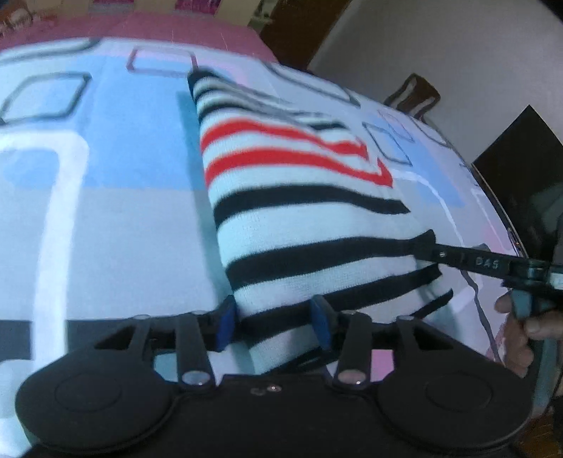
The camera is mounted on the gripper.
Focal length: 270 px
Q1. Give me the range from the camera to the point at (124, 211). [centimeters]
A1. 15.4 cm

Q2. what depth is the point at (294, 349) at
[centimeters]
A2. 13.3 cm

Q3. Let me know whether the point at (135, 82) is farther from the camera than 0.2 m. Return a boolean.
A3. true

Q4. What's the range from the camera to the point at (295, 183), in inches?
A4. 7.1 in

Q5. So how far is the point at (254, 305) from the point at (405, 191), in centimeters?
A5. 34.1 cm

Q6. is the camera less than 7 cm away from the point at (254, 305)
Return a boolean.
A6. false

